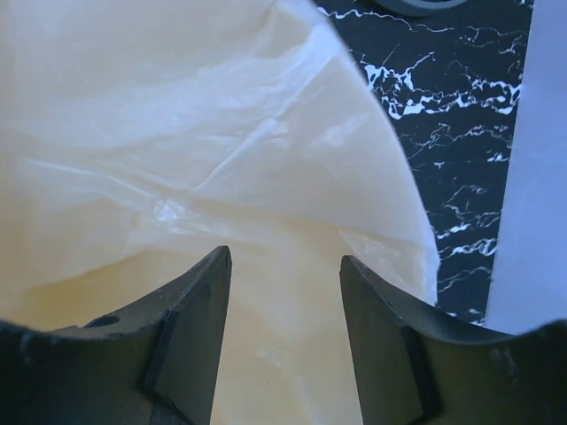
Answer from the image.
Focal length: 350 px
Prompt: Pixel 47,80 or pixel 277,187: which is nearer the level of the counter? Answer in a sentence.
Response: Pixel 47,80 is lower.

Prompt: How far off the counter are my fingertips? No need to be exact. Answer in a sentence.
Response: The tips are 9 inches up.

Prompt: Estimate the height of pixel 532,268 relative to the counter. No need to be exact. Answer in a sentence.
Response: It's 2 inches up.

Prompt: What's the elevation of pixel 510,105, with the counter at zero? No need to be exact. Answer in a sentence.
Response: Its height is 0 inches.

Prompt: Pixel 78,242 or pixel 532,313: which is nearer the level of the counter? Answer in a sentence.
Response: It's pixel 78,242.

